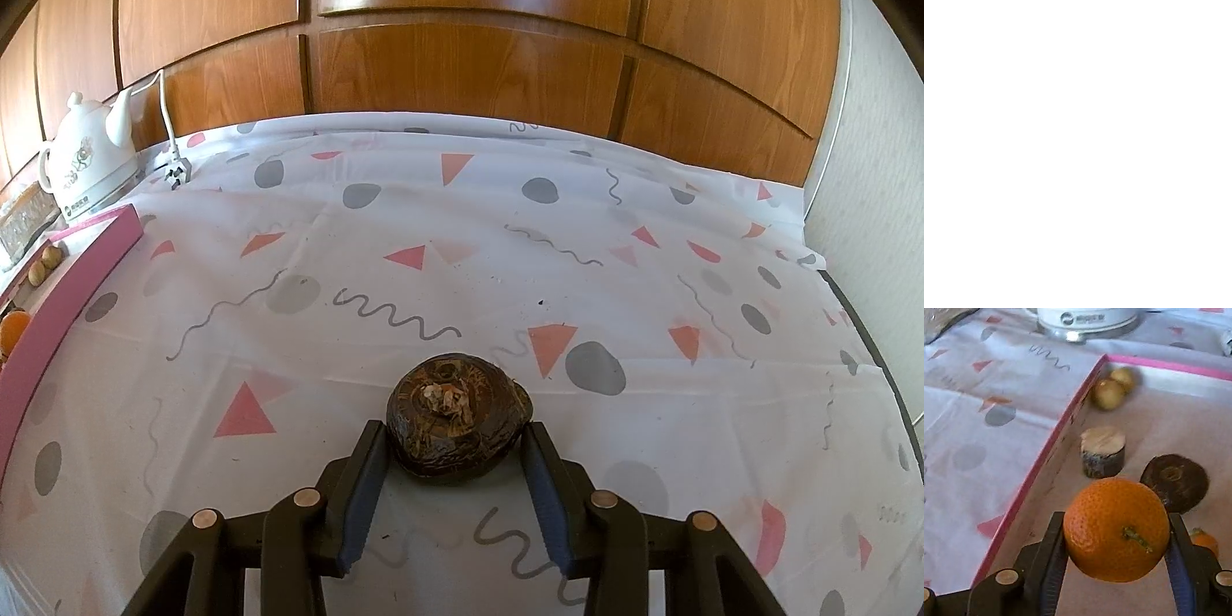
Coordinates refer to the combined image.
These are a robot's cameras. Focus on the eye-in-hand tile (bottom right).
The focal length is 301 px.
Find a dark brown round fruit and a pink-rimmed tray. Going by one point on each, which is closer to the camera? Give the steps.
Dark brown round fruit: pixel (1175, 482), depth ≈ 17.8 cm
Pink-rimmed tray: pixel (1166, 414), depth ≈ 26.1 cm
Depths: 17.8 < 26.1
Answer: dark brown round fruit
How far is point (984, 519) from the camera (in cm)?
18.3
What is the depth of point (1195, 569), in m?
0.081
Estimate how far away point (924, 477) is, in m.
0.206
